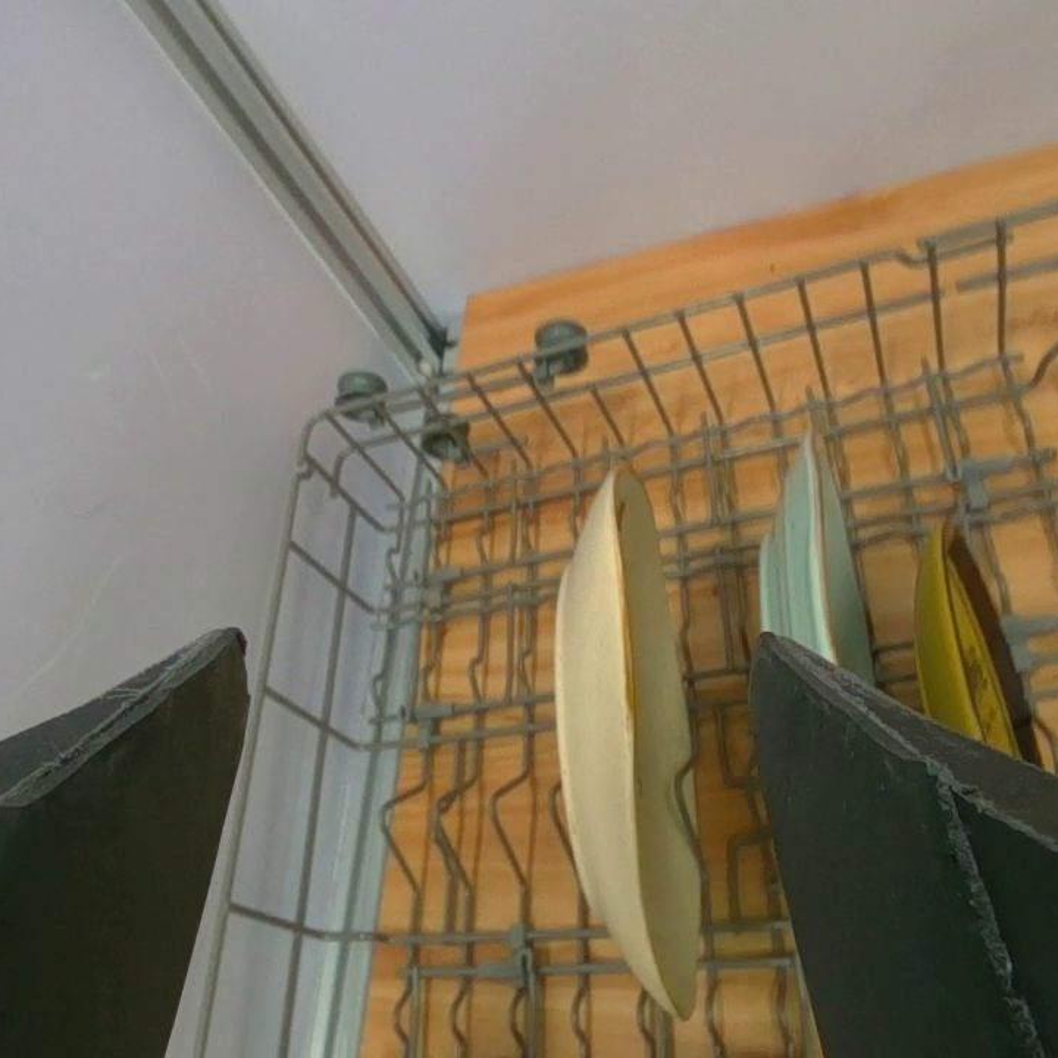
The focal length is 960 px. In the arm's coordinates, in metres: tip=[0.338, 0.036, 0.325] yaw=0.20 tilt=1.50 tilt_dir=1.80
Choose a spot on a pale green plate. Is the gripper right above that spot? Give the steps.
Pale green plate: at (813, 563)
Going straight down, the gripper lands at: (826, 994)
Error right in the image ≈ 0.040 m
Error up in the image ≈ 0.084 m
Image right, in the arm's axes = (cos(yaw), sin(yaw)) = (cos(0.20), sin(0.20)) = (0.980, 0.199)
Image up, in the arm's axes = (-sin(yaw), cos(yaw)) = (-0.199, 0.980)
Move = error right × image right + error up × image up = 0.040 × (0.980, 0.199) + 0.084 × (-0.199, 0.980) = (0.022, 0.090) m
Goal = tip + move = (0.338, 0.036) + (0.022, 0.090) = (0.360, 0.126) m
Distance to move = √(0.022² + 0.090²) = 0.093 m
Lined up (within 0.02 m)? 0.093 ≥ 0.02, so no
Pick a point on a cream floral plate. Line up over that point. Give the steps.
Cream floral plate: at (626, 750)
Going straight down, the gripper lands at: (826, 994)
Error right in the image ≈ -0.022 m
Error up in the image ≈ 0.040 m
Image right, in the arm's axes = (cos(yaw), sin(yaw)) = (cos(0.20), sin(0.20)) = (0.980, 0.199)
Image up, in the arm's axes = (-sin(yaw), cos(yaw)) = (-0.199, 0.980)
Move = error right × image right + error up × image up = -0.022 × (0.980, 0.199) + 0.040 × (-0.199, 0.980) = (-0.030, 0.035) m
Goal = tip + move = (0.338, 0.036) + (-0.030, 0.035) = (0.308, 0.071) m
Distance to move = √((-0.030)² + 0.035²) = 0.046 m
Lined up already (within 0.02 m)? 0.046 ≥ 0.02, so no
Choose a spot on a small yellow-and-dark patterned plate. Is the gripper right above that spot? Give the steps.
Small yellow-and-dark patterned plate: at (963, 650)
Going straight down, the gripper lands at: (826, 994)
Error right in the image ≈ 0.076 m
Error up in the image ≈ 0.073 m
Image right, in the arm's axes = (cos(yaw), sin(yaw)) = (cos(0.20), sin(0.20)) = (0.980, 0.199)
Image up, in the arm's axes = (-sin(yaw), cos(yaw)) = (-0.199, 0.980)
Move = error right × image right + error up × image up = 0.076 × (0.980, 0.199) + 0.073 × (-0.199, 0.980) = (0.060, 0.087) m
Goal = tip + move = (0.338, 0.036) + (0.060, 0.087) = (0.398, 0.123) m
Distance to move = √(0.060² + 0.087²) = 0.106 m
Lined up (within 0.02 m)? 0.106 ≥ 0.02, so no
